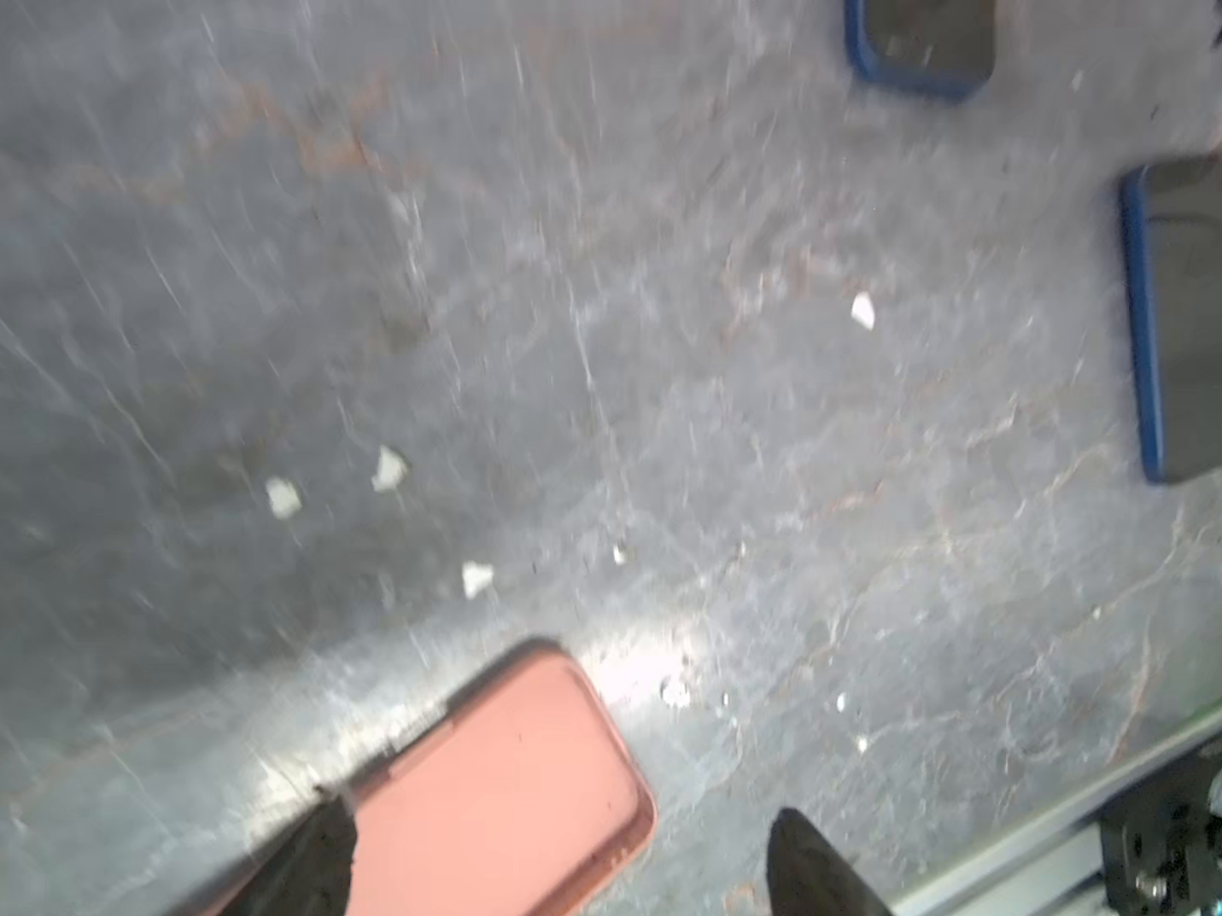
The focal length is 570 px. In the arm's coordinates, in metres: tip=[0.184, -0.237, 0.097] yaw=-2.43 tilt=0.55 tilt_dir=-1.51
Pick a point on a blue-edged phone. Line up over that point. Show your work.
Blue-edged phone: at (1184, 318)
Where the gripper would land: (452, 668)
Offset right in the picture ≈ 0.359 m
Offset up in the picture ≈ 0.129 m
Picture right, in the arm's axes = (cos(yaw), sin(yaw)) = (cos(-2.43), sin(-2.43)) = (-0.757, -0.653)
Picture up, in the arm's axes = (-sin(yaw), cos(yaw)) = (0.653, -0.757)
Move = offset right * picture right + offset up * picture up = 0.359 * (-0.757, -0.653) + 0.129 * (0.653, -0.757) = (-0.188, -0.332) m
New position = tip + move = (0.184, -0.237) + (-0.188, -0.332) = (-0.004, -0.569) m
Length of the move = sqrt((-0.188)^2 + (-0.332)^2) = 0.382 m
Lined up already (within 0.02 m)? 0.382 >= 0.02, so no
